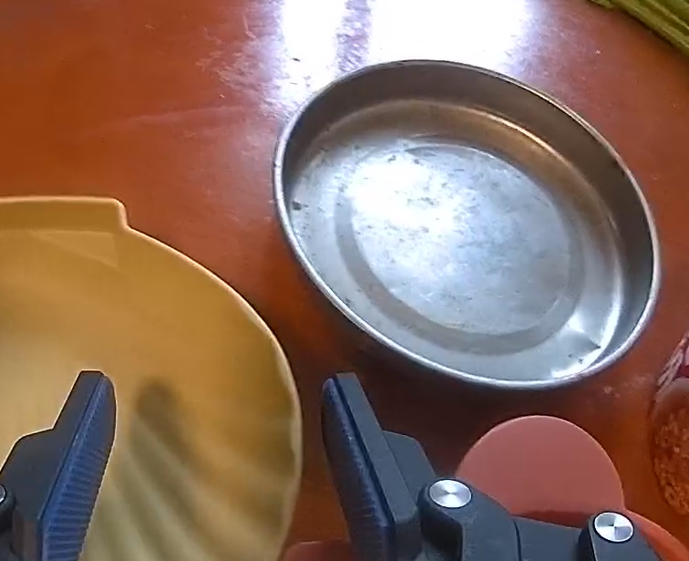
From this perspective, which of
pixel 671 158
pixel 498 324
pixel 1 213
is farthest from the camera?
pixel 671 158

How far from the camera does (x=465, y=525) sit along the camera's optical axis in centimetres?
7.7

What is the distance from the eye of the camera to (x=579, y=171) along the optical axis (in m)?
0.214

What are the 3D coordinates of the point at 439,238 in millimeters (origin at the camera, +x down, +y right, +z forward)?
(-14, 33, 192)

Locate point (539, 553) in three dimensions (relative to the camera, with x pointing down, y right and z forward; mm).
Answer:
(42, 32, 78)

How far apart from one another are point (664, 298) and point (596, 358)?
57 mm

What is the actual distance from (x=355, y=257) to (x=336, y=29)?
138 millimetres

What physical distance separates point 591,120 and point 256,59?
165mm

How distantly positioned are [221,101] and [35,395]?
5.40 inches

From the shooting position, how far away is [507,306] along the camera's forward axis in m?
0.181

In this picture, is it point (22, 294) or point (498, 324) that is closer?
point (22, 294)

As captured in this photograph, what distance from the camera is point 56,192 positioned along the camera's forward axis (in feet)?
0.581

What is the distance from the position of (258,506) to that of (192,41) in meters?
0.208

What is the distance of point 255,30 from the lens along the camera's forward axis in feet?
0.814

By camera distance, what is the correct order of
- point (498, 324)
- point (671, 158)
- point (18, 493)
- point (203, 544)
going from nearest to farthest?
point (18, 493) → point (203, 544) → point (498, 324) → point (671, 158)

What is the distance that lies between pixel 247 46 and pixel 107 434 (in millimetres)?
193

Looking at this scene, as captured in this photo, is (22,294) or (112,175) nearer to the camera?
(22,294)

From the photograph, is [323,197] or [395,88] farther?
[395,88]

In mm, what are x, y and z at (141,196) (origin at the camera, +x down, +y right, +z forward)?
(-29, -69, 183)

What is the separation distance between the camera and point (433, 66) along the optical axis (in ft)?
0.702

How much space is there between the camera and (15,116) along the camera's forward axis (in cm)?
19.5

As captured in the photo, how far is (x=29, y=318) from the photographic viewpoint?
14.2cm

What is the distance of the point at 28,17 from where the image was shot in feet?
0.773
